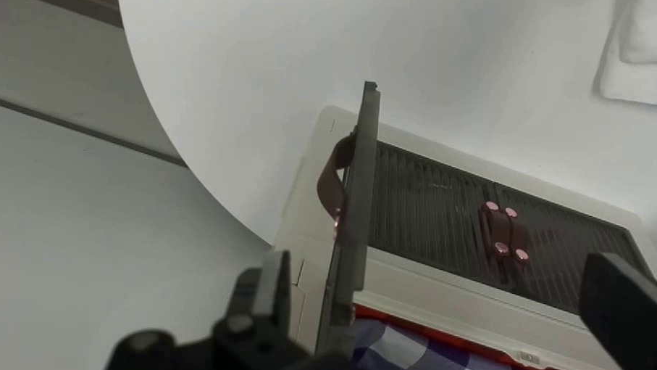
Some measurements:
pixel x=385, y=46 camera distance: 65.3cm
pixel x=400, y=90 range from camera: 68.0cm
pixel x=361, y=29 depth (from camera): 64.6cm
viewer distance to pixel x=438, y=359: 49.6cm
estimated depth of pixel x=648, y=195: 71.2cm
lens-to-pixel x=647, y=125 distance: 65.9cm
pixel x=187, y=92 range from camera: 72.8cm
